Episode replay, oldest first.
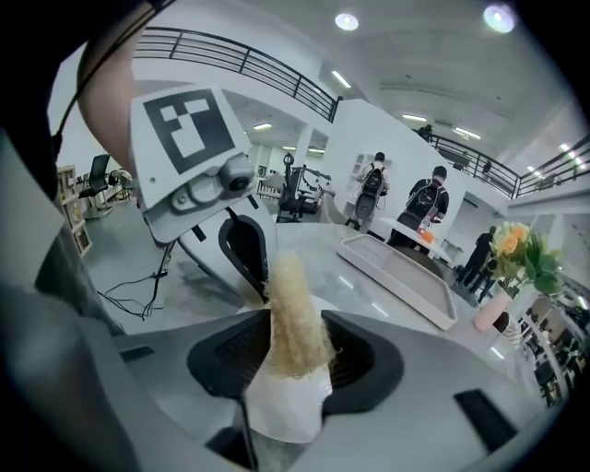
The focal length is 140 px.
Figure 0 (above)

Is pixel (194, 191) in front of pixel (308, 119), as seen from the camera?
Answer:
Yes
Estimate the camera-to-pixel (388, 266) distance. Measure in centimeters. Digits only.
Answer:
32.1
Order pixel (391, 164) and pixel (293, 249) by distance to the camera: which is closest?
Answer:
pixel (293, 249)
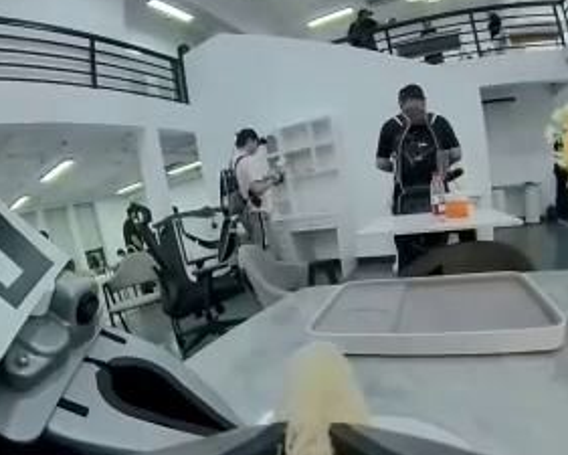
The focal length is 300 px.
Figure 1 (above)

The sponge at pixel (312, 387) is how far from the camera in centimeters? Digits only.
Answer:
11.4
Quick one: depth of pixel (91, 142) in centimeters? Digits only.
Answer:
383.1
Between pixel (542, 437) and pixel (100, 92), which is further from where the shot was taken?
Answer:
pixel (100, 92)
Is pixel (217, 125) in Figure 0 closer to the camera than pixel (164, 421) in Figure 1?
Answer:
Yes
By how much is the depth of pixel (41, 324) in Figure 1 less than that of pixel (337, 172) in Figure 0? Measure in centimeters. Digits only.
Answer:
330.5
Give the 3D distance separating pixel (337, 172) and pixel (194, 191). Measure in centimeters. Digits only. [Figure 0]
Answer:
397.7
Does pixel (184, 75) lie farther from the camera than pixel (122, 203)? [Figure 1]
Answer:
No
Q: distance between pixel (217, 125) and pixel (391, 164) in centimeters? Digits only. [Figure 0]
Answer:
358.5
